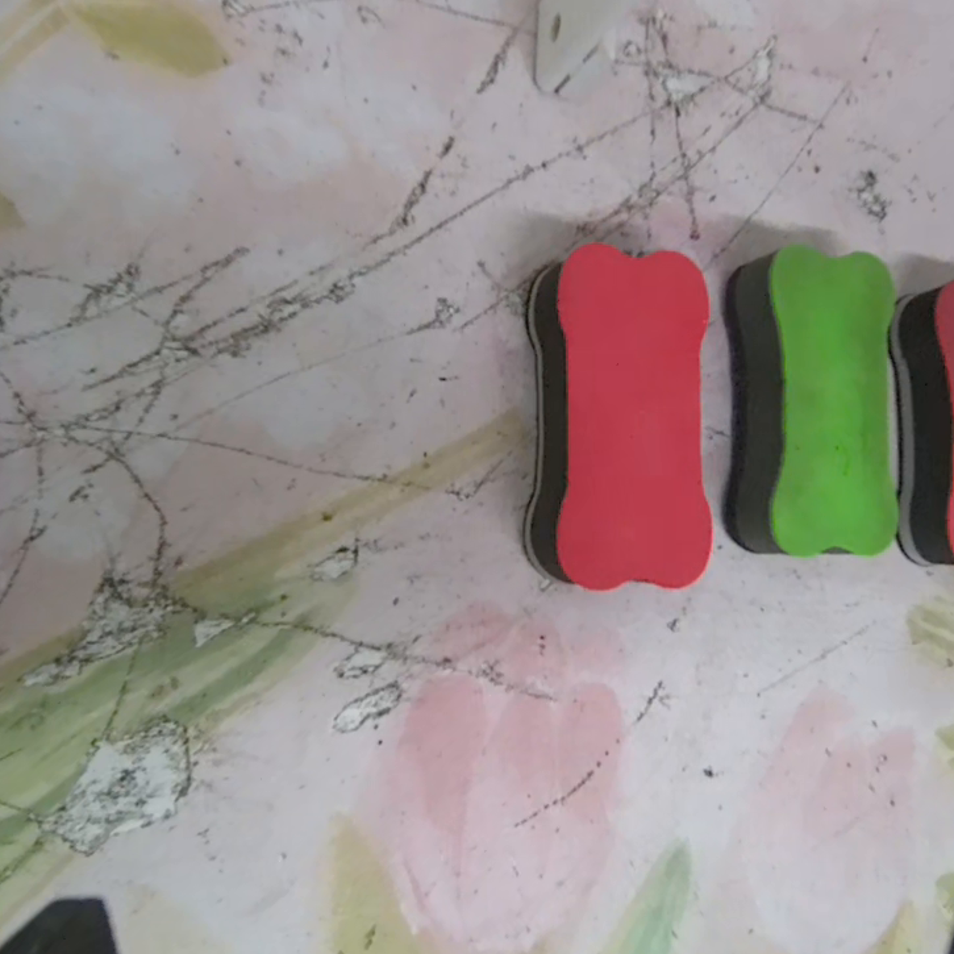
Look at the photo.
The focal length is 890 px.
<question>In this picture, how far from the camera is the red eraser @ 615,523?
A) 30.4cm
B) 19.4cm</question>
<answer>B)</answer>
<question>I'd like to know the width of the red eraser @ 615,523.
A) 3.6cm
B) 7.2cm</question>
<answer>A)</answer>
